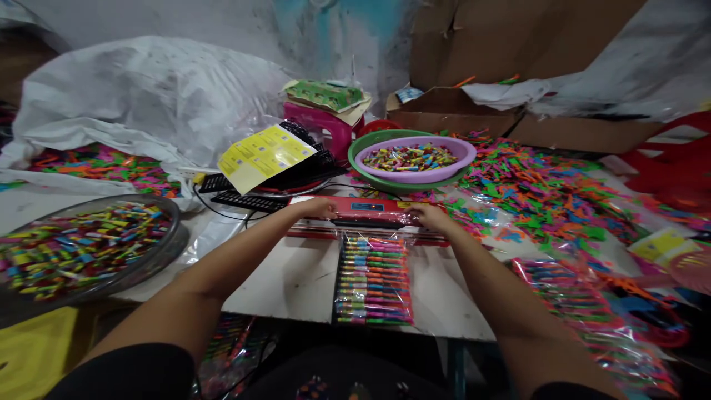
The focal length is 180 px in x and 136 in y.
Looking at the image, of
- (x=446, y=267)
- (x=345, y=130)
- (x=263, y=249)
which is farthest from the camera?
(x=345, y=130)

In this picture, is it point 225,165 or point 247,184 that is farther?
point 225,165

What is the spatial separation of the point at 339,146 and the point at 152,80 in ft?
1.914

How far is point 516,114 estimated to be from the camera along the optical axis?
0.652 meters

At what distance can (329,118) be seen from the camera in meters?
0.566

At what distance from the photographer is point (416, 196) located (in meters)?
0.604

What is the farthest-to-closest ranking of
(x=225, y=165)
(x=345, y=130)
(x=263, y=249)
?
(x=345, y=130), (x=225, y=165), (x=263, y=249)

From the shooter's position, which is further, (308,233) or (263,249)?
(308,233)

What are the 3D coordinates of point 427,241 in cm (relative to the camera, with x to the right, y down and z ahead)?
(20.1, 13.7, 44.2)

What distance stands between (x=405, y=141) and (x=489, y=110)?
1.093ft

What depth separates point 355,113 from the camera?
55.1cm

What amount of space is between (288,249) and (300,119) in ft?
1.768

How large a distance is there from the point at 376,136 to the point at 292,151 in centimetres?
36.2

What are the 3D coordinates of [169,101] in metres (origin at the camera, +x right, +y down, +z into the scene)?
(-0.533, -0.392, 0.525)

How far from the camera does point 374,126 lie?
2.315ft

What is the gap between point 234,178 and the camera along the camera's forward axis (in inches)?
19.22

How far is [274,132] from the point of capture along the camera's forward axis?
1.748ft

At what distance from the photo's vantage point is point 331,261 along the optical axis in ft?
1.457

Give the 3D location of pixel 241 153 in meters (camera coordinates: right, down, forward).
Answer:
(-0.308, -0.179, 0.507)

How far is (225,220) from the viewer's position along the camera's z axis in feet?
1.688

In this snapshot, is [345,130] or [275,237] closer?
[275,237]

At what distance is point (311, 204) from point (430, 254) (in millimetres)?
366

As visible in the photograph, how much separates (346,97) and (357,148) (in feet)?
0.624
